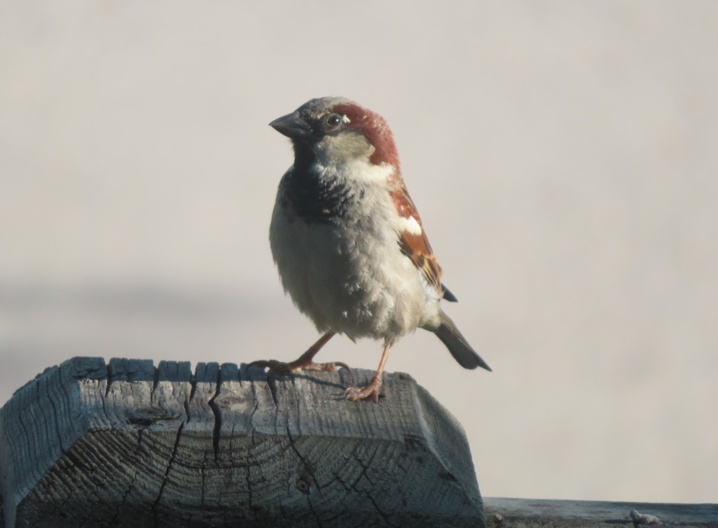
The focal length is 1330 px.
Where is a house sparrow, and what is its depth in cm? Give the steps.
Position in the image: (354, 239)
Opposite edges: (313, 99), (377, 396)
Size in the image = √((377 - 313)² + (396 - 99)²) = 304 px
Physical size ≈ 9.6 cm
Depth = focal length × physical size / size in the image = 1330 × 9.6 / 304 = 42.0 cm
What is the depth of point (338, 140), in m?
0.43
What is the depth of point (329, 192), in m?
0.42
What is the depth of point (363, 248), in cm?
41.1
